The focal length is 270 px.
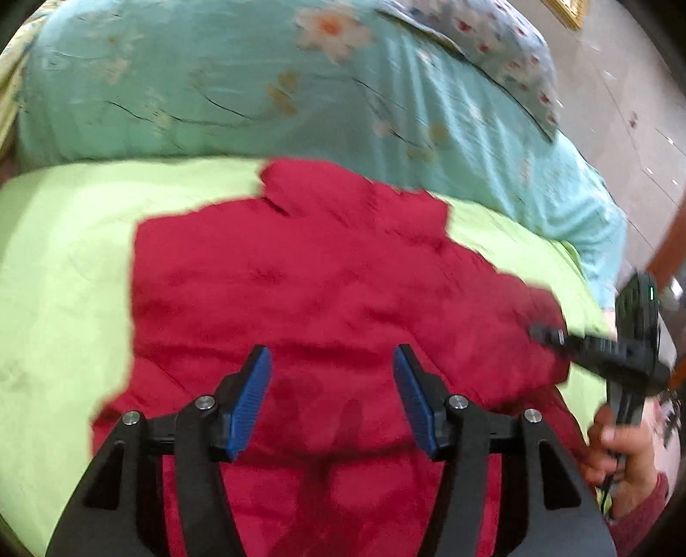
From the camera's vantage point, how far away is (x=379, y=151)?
15.94 inches

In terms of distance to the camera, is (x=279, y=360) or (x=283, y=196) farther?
(x=283, y=196)

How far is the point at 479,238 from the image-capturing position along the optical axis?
0.461 metres

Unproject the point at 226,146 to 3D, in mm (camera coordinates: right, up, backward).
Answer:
(-169, 195, -332)

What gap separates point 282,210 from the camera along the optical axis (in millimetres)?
273

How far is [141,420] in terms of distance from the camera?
0.058m

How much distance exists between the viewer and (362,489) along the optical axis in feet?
0.465

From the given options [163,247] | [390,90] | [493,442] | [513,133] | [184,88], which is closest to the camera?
[493,442]

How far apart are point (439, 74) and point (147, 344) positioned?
0.517 m

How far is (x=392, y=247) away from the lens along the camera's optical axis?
0.305 meters

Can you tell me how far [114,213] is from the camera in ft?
0.760

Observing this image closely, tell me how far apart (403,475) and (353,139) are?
42.5 centimetres

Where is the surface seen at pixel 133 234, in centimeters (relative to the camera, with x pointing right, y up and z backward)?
(-23.5, 5.1, -23.0)

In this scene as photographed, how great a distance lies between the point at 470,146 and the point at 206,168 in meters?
0.456

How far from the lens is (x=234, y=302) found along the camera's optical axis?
193 millimetres

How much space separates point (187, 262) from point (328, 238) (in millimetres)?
146

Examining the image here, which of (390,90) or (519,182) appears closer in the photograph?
(390,90)
